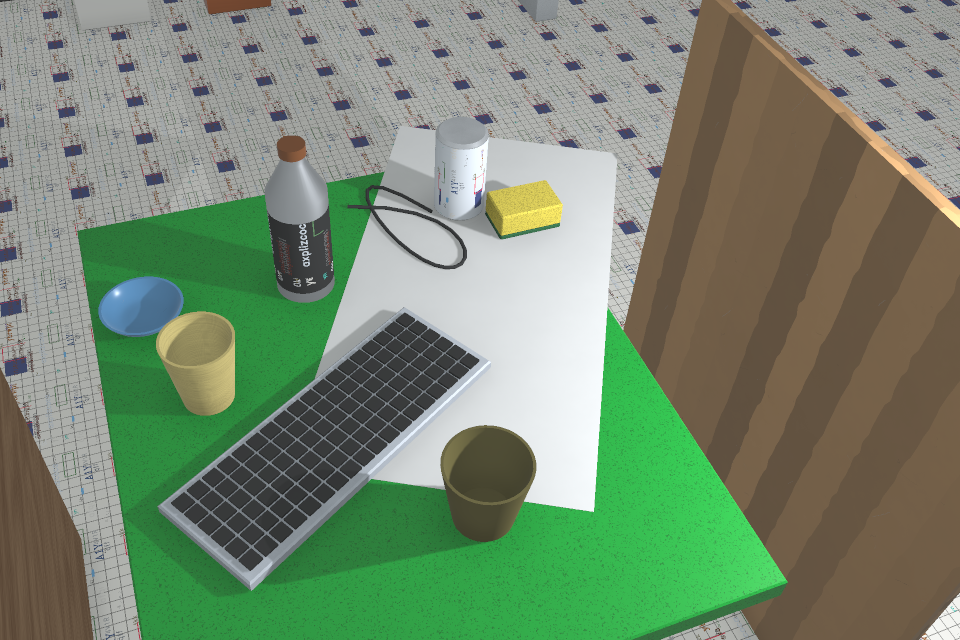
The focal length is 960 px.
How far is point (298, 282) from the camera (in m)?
1.119
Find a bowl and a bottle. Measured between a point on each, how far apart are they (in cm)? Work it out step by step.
Bowl: at (140, 306), depth ≈ 111.9 cm
Bottle: at (299, 225), depth ≈ 105.6 cm
Difference in the image plane ≈ 21.6 cm
Depth difference = 111.9 - 105.6 = 6.3 cm
Total distance = √(difference in the image plane² + depth difference²) = √(21.6² + 6.3²) = 22.5 cm
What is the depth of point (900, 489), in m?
1.178
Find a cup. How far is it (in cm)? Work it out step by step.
Location: (196, 349)
Edges: (195, 312), (195, 413)
Apparent size = 413 - 312 = 101 px
Actual size ≈ 10.6 cm
Depth = focal length × actual size / apparent size = 960 × 10.6 / 101 = 100.8 cm
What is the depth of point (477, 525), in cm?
90.4
